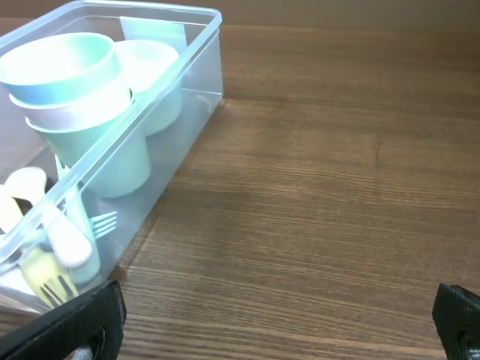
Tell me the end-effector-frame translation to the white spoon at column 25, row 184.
Left 23.9 centimeters, down 5.4 centimeters and forward 18.8 centimeters.
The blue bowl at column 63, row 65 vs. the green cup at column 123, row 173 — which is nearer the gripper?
green cup
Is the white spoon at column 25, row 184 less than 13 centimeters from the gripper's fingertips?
No.
